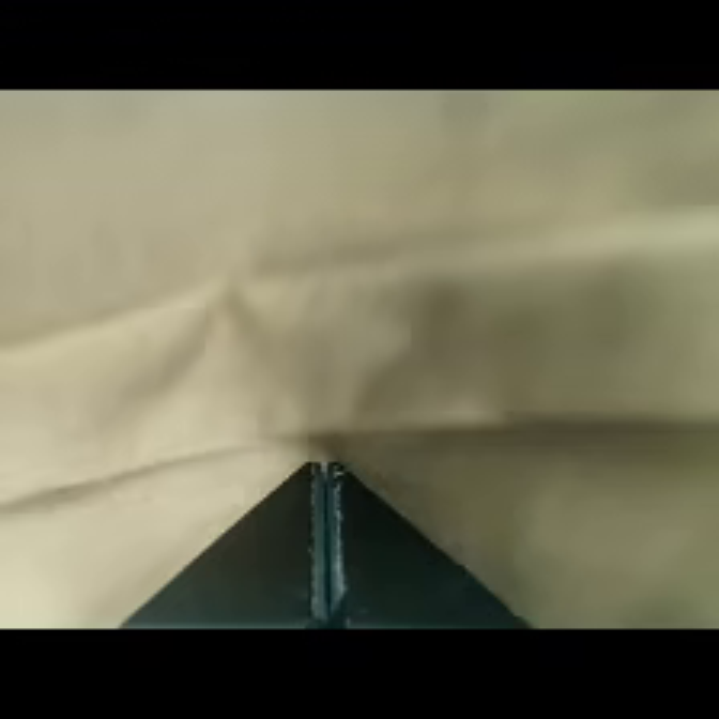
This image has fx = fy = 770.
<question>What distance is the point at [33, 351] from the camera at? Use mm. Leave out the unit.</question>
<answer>169</answer>
